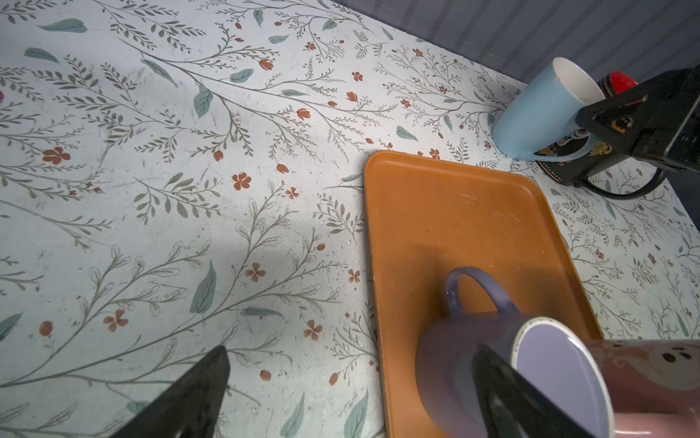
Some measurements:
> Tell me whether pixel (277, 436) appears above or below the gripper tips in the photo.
below
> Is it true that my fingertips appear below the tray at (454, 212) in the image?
yes
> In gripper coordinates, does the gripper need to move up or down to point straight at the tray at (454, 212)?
down
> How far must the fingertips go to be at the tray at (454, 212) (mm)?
~234 millimetres
